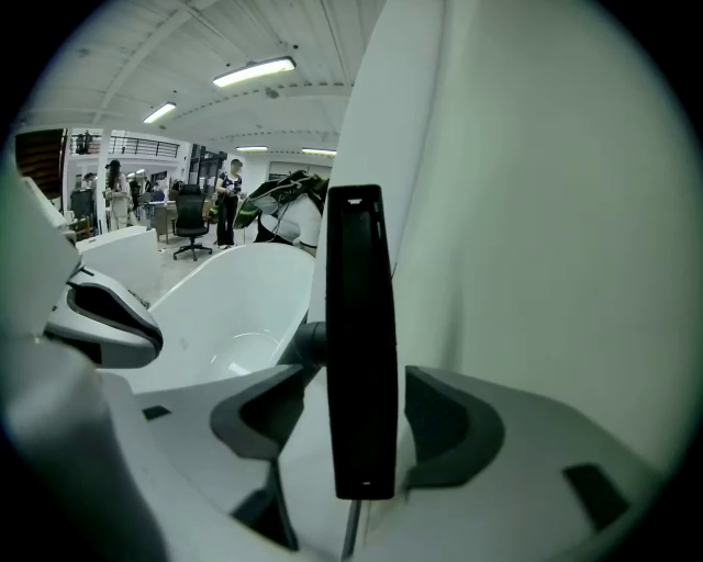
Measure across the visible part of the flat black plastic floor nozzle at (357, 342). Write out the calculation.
Real size: about 4.2 cm
Opposite edges: (327, 342), (395, 342)
Size in the image = 395 - 327 = 68 px
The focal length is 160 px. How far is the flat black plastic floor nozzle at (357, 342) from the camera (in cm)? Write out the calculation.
Distance from the camera = focal length * real size / size in the image = 160 * 4.2 / 68 = 9.9 cm
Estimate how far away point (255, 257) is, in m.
0.966
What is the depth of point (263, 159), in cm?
399.5
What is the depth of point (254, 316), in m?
0.915
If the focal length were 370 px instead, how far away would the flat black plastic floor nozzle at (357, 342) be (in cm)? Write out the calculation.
Distance from the camera = focal length * real size / size in the image = 370 * 4.2 / 68 = 22.9 cm
